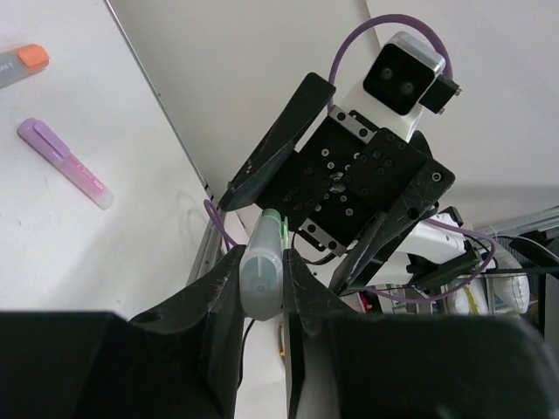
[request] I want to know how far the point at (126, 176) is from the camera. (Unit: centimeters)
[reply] 45.9 cm
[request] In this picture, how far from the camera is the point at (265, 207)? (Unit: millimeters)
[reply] 256 mm
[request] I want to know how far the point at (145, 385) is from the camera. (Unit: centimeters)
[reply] 4.5 cm
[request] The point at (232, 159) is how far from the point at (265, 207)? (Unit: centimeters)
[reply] 57.2 cm
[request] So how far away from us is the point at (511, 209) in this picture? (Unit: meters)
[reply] 0.819 m
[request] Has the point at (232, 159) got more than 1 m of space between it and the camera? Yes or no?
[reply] no
